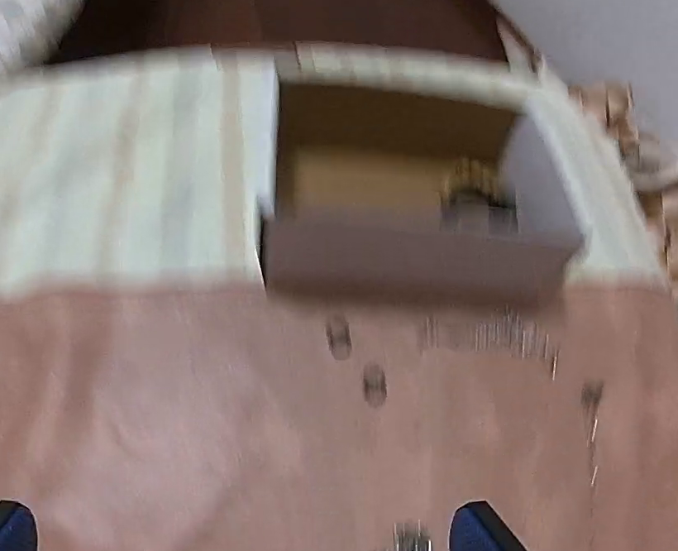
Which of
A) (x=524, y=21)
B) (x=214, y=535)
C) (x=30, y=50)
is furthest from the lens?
(x=524, y=21)

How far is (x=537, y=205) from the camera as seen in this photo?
0.316 metres

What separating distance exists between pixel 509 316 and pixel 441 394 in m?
0.072

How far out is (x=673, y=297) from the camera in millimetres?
344

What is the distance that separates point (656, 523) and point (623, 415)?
2.84 inches

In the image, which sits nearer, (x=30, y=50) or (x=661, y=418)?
(x=661, y=418)

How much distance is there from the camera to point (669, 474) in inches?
10.27

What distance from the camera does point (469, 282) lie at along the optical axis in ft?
0.929

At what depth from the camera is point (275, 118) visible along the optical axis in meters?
0.270

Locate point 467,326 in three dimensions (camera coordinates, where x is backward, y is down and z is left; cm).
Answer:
(-29.4, 2.8, -7.7)

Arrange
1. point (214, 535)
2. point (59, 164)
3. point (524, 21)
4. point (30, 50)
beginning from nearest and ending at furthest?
point (214, 535) < point (59, 164) < point (30, 50) < point (524, 21)

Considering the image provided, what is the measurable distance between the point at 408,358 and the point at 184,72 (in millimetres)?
298

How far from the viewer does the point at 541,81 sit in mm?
464

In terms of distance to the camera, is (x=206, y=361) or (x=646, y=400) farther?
(x=646, y=400)

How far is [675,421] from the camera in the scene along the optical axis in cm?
28.2

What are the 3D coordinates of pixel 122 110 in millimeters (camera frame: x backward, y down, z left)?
(-359, -136, 162)

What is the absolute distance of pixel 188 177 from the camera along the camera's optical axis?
32.6 cm

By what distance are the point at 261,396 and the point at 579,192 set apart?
0.301m

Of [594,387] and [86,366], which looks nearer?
[86,366]

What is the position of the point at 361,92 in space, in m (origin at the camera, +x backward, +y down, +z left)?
(-0.310, -0.117, -0.018)

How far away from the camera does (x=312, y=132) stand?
336 millimetres

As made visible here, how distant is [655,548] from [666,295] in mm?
191

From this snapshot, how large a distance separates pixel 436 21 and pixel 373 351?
144.3 cm
